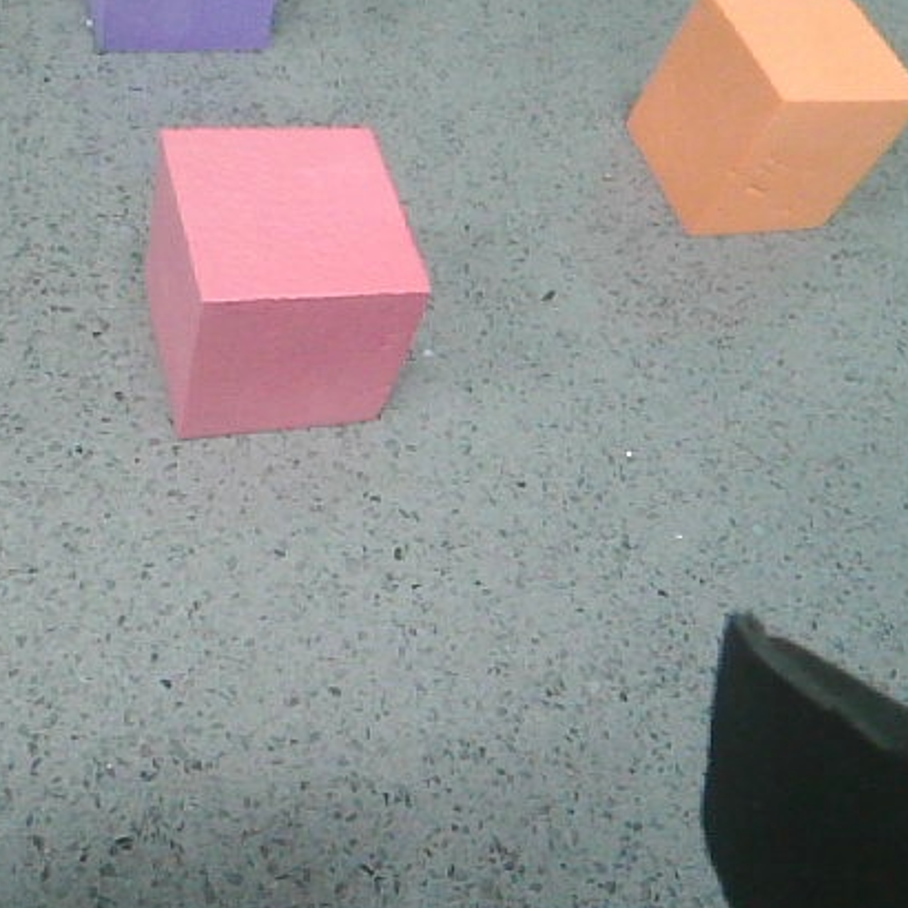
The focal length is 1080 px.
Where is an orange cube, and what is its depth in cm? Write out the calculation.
Location: (771, 102)
Opposite edges: (673, 36), (857, 186)
Size in the image = √((857 - 673)² + (186 - 36)²) = 237 px
Real size ≈ 8.4 cm
Distance from the camera = focal length × real size / size in the image = 1080 × 8.4 / 237 = 38.3 cm
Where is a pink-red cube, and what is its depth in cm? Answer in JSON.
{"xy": [280, 277], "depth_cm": 26.4}
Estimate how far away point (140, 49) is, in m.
0.38
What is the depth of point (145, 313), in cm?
32.2
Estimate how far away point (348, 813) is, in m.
0.25
